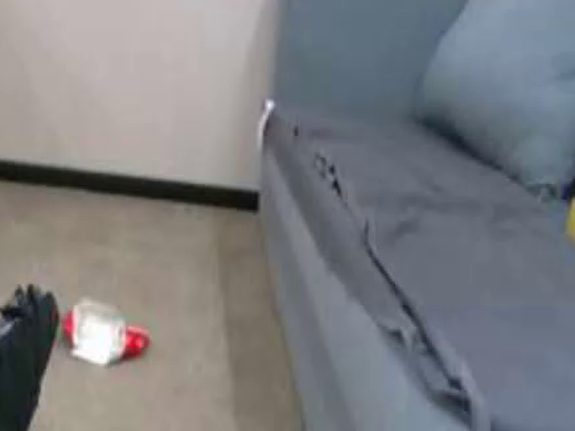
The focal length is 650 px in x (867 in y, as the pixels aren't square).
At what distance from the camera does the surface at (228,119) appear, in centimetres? 194 cm
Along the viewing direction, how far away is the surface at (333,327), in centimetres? 83 cm
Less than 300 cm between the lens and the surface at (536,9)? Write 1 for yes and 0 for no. 1
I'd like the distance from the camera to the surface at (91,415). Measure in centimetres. 101 cm
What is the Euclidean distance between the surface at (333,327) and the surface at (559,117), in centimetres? 62 cm
